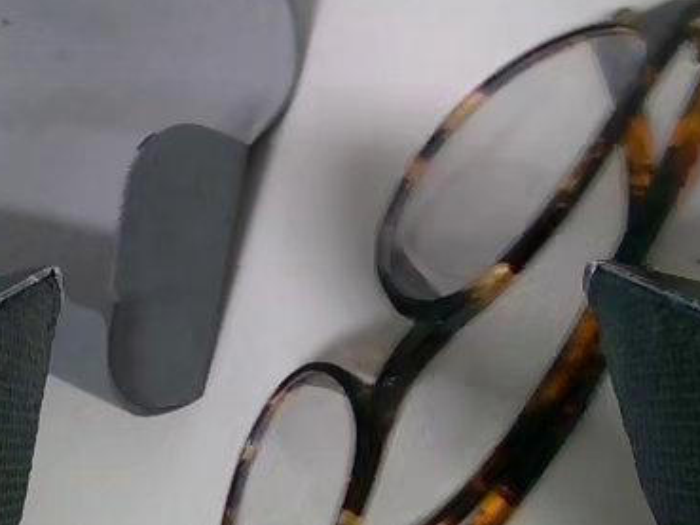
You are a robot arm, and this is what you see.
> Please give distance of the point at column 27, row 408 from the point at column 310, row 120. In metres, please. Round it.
~0.09 m
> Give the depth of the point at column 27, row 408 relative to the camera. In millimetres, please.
~83 mm
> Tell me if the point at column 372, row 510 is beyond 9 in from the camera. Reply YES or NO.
NO
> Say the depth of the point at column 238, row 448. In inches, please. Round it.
~6 in
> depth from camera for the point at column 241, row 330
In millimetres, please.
~151 mm
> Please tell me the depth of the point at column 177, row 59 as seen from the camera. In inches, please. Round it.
~7 in
